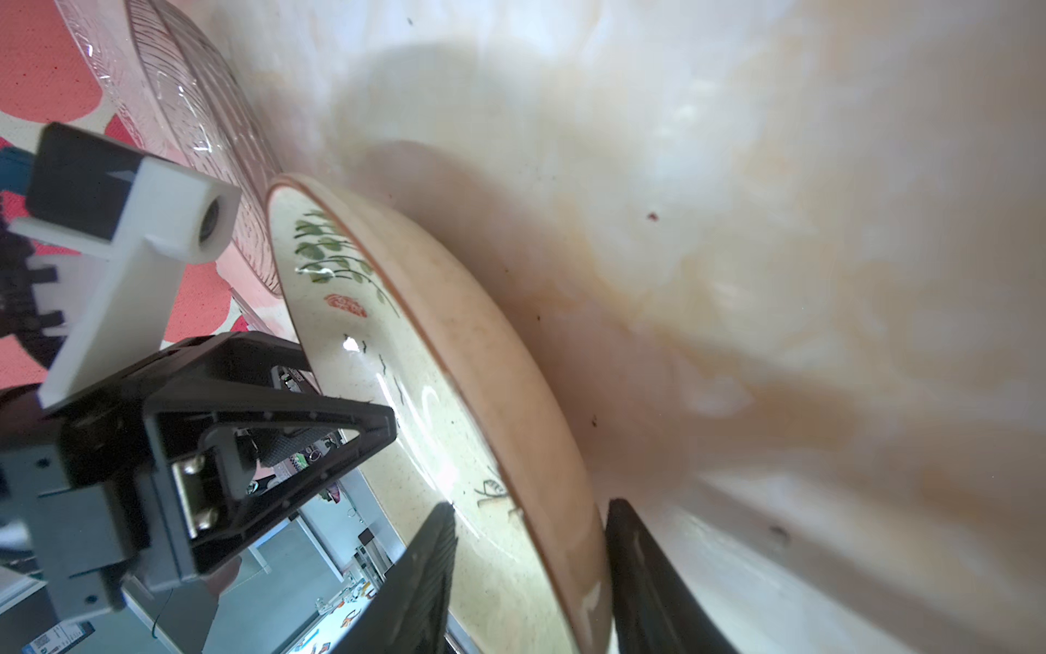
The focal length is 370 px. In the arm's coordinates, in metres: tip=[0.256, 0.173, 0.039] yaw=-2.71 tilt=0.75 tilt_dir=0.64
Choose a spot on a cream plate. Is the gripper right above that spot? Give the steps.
Cream plate: at (365, 330)
Going straight down, the gripper lands at: (584, 449)
Error right in the image ≈ -0.111 m
Error up in the image ≈ -0.007 m (measured parallel to the ground, though from here the point appears above the landing spot)
Image right, in the arm's axes = (cos(yaw), sin(yaw)) = (cos(-2.71), sin(-2.71)) = (-0.908, -0.418)
Image up, in the arm's axes = (-sin(yaw), cos(yaw)) = (0.418, -0.908)
Move = error right × image right + error up × image up = -0.111 × (-0.908, -0.418) + (-0.007) × (0.418, -0.908) = (0.098, 0.053) m
Target = tip + move = (0.256, 0.173) + (0.098, 0.053) = (0.354, 0.226) m
Distance to move = √(0.098² + 0.053²) = 0.111 m
Lined up (within 0.02 m)? 0.111 ≥ 0.02, so no
